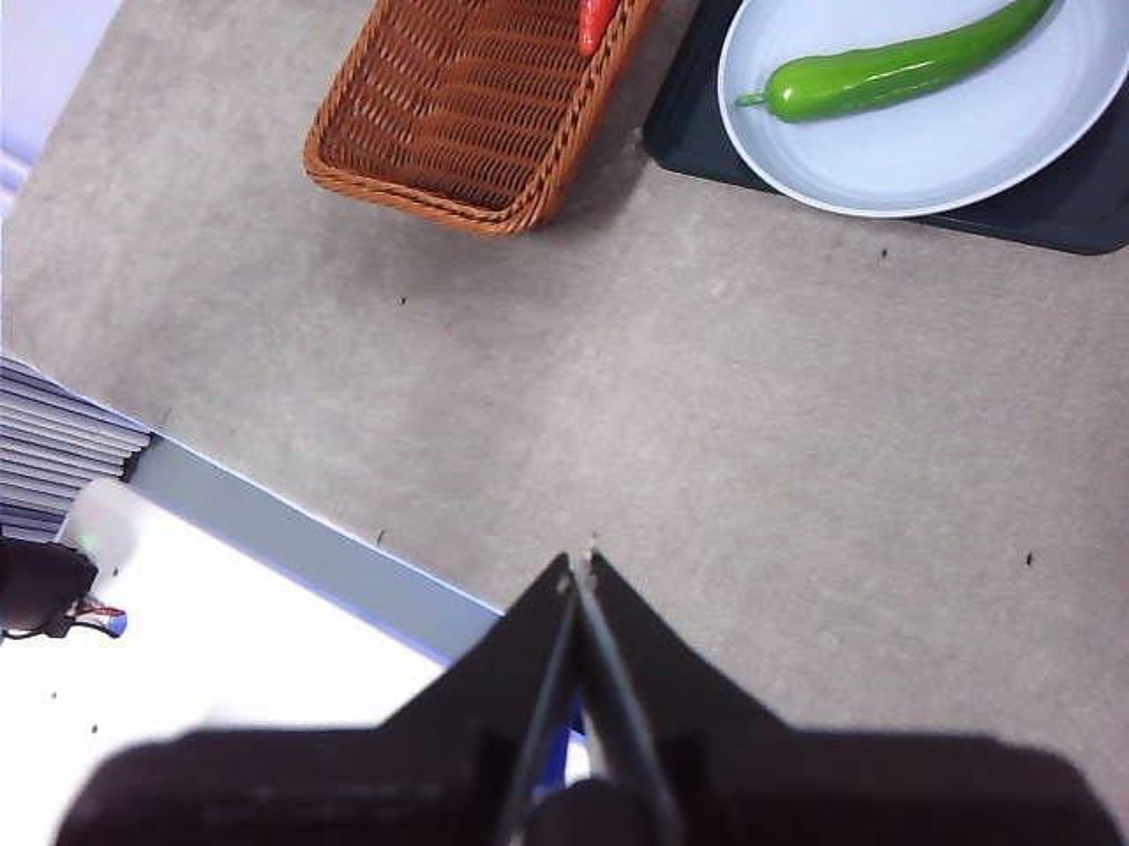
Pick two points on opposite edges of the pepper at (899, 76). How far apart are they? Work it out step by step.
True size: about 2.8 cm
Edge pixels: (891, 44), (905, 98)
Size in the image = sqrt((905 - 891)^2 + (98 - 44)^2) = 56 px
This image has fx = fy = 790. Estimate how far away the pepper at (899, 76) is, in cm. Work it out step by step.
Distance from the camera = focal length * true size / size in the image = 790 * 2.8 / 56 = 39.5 cm
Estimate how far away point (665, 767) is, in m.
0.07
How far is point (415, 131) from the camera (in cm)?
55.4
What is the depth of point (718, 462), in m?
0.42
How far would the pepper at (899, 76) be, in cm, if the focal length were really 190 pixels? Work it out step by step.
Distance from the camera = focal length * true size / size in the image = 190 * 2.8 / 56 = 9.5 cm
